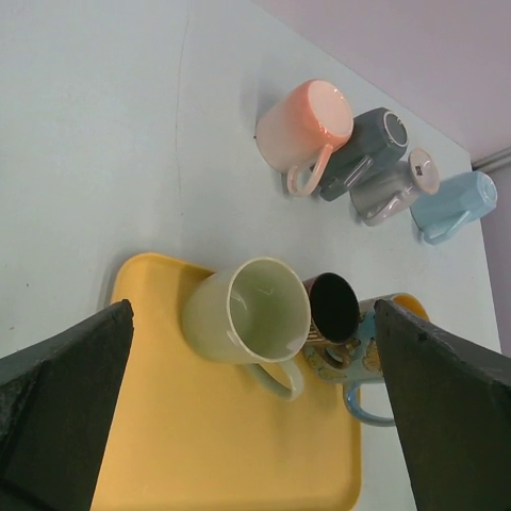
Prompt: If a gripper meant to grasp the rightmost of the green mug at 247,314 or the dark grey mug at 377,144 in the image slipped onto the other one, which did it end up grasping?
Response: the green mug

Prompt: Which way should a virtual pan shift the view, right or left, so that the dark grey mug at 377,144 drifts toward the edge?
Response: left

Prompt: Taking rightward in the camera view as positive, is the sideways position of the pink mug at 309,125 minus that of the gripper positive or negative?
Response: positive

